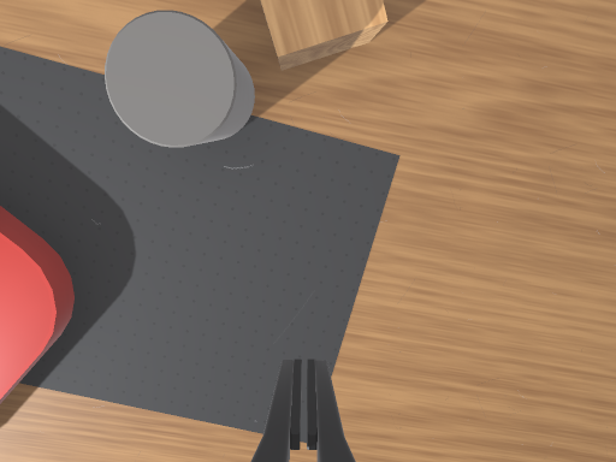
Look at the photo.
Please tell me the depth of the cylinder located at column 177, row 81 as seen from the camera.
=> 0.185m
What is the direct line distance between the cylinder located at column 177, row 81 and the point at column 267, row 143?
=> 0.097m
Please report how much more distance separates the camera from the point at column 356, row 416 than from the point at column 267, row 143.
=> 0.049m
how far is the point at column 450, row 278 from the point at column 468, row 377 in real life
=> 0.079m
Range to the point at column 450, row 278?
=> 0.302m
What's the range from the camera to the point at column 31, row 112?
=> 0.268m
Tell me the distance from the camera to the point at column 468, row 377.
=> 0.321m
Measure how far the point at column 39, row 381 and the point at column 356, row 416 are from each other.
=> 0.231m
